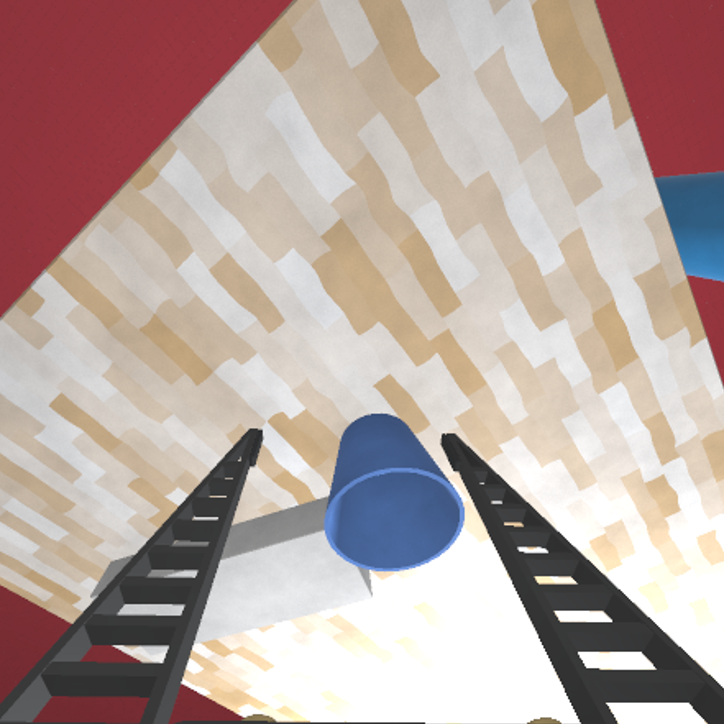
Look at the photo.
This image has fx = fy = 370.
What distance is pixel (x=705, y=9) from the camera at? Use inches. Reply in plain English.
It's 34.6 inches away.

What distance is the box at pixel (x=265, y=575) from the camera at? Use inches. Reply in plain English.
It's 11.6 inches away.

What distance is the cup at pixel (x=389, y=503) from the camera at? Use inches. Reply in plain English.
It's 11.1 inches away.

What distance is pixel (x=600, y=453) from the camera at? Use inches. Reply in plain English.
It's 12.8 inches away.

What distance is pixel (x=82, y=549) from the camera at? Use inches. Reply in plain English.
It's 12.3 inches away.

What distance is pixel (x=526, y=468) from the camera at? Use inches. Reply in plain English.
It's 12.8 inches away.

